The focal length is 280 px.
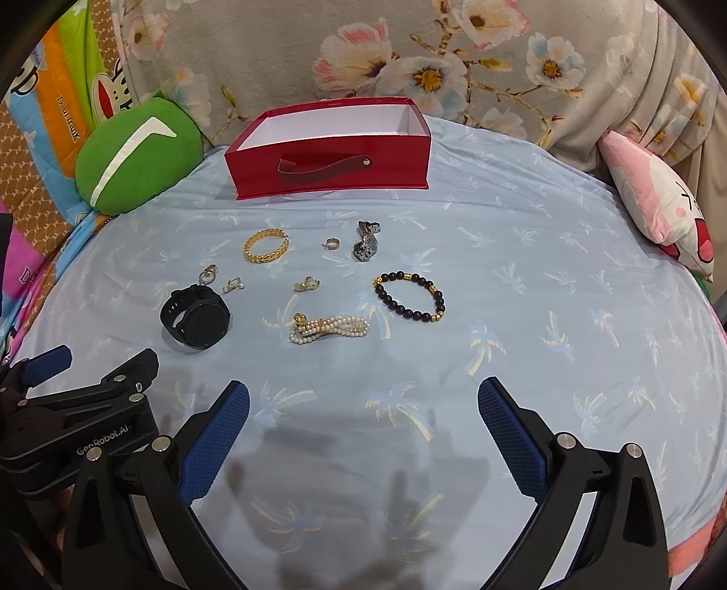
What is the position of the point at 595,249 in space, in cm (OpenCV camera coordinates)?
(36.9, -9.0, 33.3)

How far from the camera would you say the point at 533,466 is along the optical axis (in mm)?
62

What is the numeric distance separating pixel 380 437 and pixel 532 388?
13.4 cm

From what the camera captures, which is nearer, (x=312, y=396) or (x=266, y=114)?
(x=312, y=396)

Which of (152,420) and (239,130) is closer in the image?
(152,420)

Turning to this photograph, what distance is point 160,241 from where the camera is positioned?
0.361m

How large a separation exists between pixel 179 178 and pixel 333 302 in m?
0.597

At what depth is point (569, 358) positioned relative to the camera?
214mm

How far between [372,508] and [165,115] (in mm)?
855

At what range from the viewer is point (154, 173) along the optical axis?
1.546 feet

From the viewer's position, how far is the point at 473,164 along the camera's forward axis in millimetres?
495

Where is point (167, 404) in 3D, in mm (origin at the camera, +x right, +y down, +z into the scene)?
(-175, 88, 191)

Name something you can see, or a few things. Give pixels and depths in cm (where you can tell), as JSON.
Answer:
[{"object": "pearl strand", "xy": [327, 327]}, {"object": "light blue palm-print sheet", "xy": [567, 272], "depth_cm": 29.5}, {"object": "black bead bracelet", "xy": [409, 297]}, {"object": "red box", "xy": [331, 148], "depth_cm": 36.5}]

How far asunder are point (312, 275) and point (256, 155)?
0.243 m

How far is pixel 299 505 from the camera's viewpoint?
5.81 inches

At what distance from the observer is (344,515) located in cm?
14.4

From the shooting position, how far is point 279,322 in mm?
251

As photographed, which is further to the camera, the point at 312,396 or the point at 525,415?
the point at 312,396
